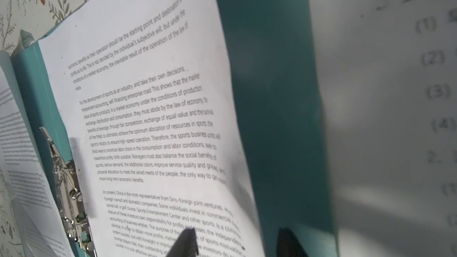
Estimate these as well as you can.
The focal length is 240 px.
Say the metal clip is blown rightward. Does it drift toward the middle or the edge of the image? Answer in JSON.

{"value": "the middle"}

Which sideways error, left or right from the camera's view, does the gripper have when the metal clip is the reference? Answer in JSON.

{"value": "right"}

